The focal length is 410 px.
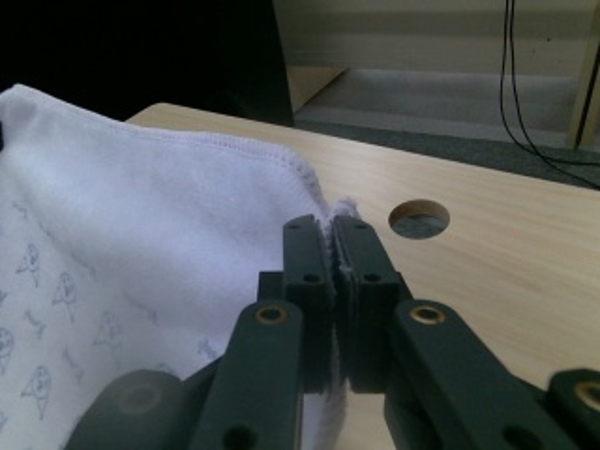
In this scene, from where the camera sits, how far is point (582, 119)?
1253 mm

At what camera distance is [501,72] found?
129.7 centimetres

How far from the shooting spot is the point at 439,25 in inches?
51.63

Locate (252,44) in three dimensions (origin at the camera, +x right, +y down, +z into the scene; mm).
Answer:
(-155, -584, 1308)

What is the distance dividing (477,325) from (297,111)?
182.5 cm

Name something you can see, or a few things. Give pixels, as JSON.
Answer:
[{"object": "towel", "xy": [124, 225]}]

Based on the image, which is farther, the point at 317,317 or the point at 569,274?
the point at 569,274

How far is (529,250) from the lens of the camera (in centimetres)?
29.6

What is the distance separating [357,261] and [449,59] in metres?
1.481

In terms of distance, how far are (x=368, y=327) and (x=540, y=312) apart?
9.11 inches

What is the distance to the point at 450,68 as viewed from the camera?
1388mm

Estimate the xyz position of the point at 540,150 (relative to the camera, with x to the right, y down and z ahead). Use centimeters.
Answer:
(79.1, -24.4, 135.7)

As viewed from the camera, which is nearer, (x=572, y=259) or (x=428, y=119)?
(x=572, y=259)

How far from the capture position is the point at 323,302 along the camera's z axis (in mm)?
78

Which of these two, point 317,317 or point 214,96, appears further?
point 214,96

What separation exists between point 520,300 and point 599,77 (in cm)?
121.5

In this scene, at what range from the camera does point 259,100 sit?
4.693 ft

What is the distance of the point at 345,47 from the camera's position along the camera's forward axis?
5.133 feet
